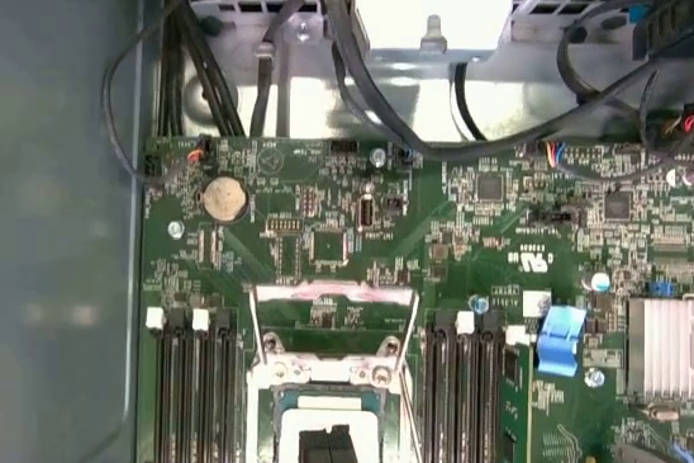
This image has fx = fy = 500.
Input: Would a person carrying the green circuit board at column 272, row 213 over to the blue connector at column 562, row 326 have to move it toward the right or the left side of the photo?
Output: Right.
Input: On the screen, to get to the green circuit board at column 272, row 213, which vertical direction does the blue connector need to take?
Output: Up.
